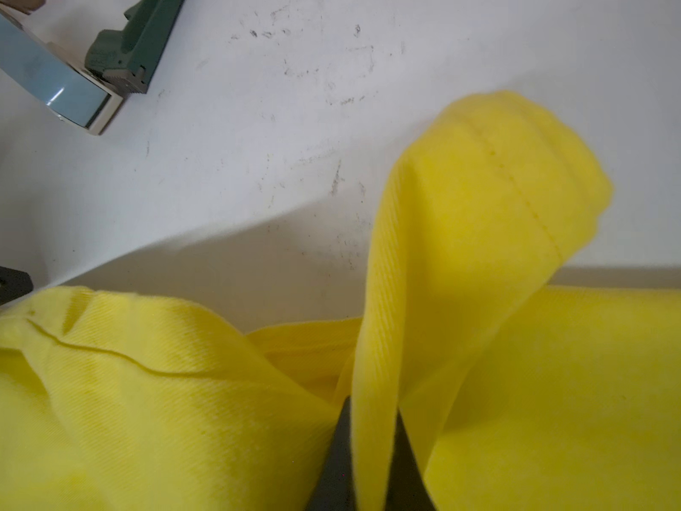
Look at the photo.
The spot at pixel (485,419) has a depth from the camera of 12.3 cm.
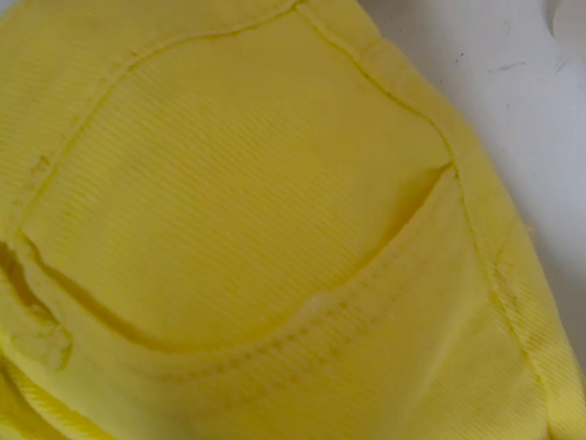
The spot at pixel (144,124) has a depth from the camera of 13.1 cm.
